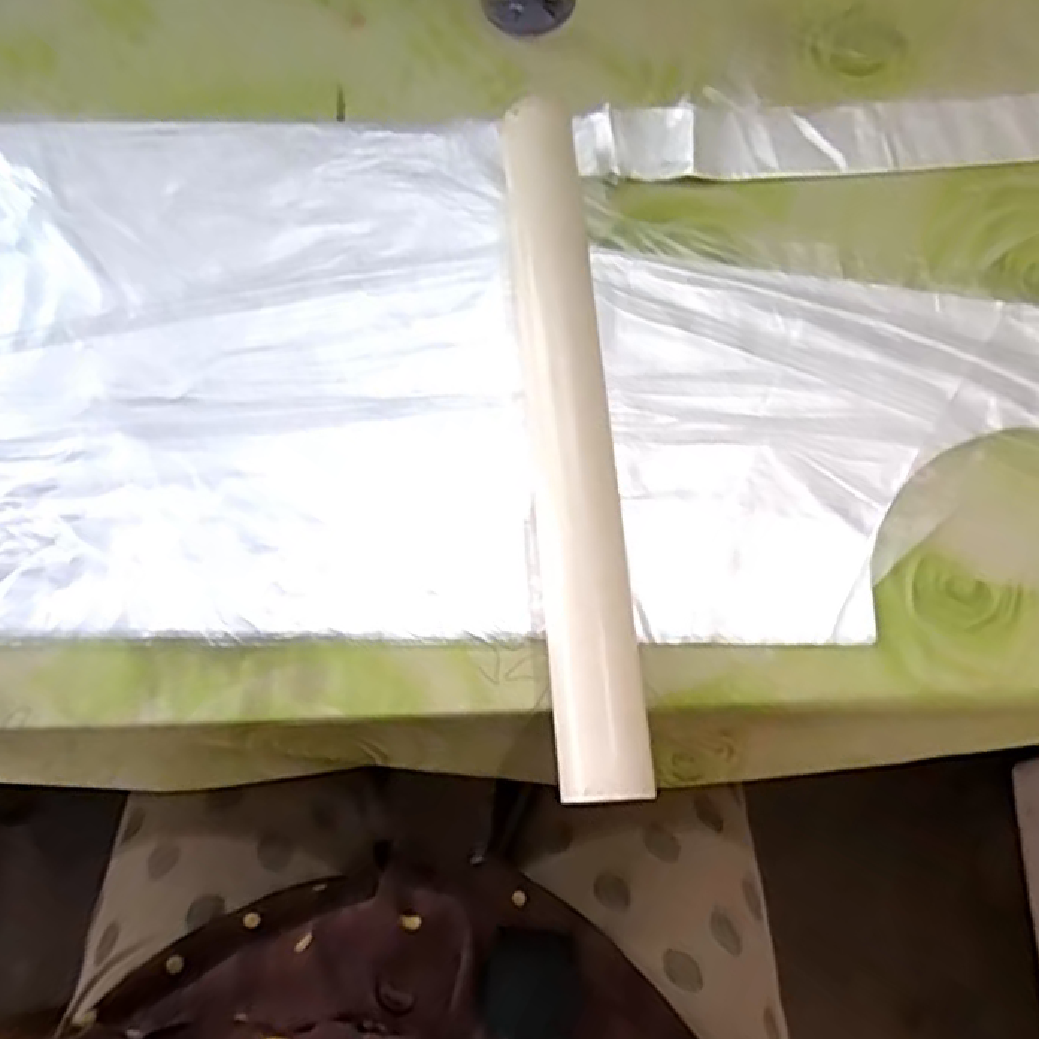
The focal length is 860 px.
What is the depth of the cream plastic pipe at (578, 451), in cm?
42.3
